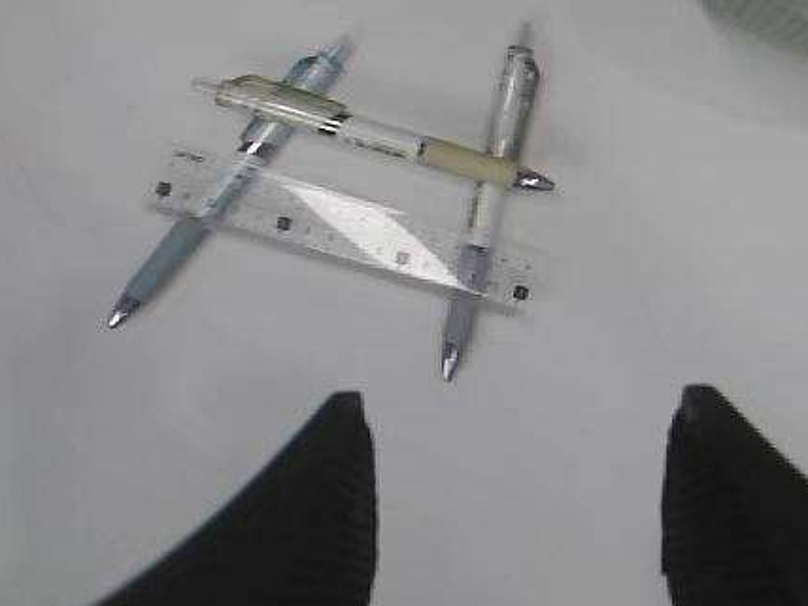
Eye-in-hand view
how far left or right do the fingers have to go to be in line with the ruler
[A] 86 millimetres left
[B] 86 millimetres right
=> A
Distance from the jaw tips to the ruler along the approach axis?
[A] 432 millimetres
[B] 255 millimetres
=> B
